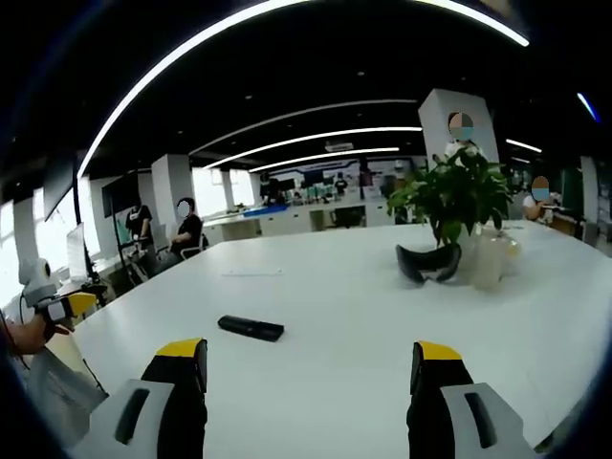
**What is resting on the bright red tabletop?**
The tabletop is actually white, and a small dark elongated object and a leafy plant are among the things on it.

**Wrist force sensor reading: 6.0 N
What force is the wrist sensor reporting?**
6.0 N

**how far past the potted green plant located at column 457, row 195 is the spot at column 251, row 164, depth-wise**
4.77 m

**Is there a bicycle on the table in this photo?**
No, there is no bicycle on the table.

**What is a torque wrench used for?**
It is used to tighten bolts or nuts to a specific torque.

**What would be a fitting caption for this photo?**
Gripper view across an office table

